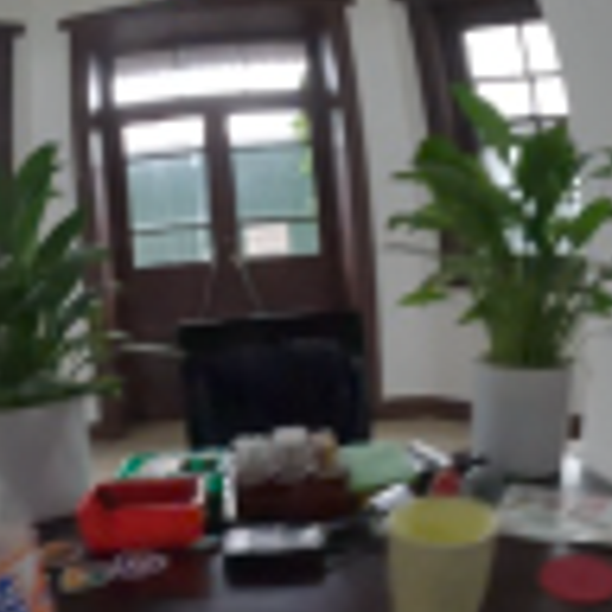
Distance from the point at x=277, y=538 to the doorway at x=219, y=168?
=> 351.9 cm
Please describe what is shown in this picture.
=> The picture shows a cluttered dark table with a cup, a red tray and various small items, flanked by potted green plants, with a black chair and dark wooden double doors with glass panes behind it.
Depth to the point at x=283, y=468, please.
=> 68.0 cm
Checking: how far is the yellow cup at x=449, y=557 from my camera right now?
=> 40.4 cm
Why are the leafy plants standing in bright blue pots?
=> The pots holding the leafy plants are white, not bright blue.
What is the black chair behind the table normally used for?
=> Sitting on.
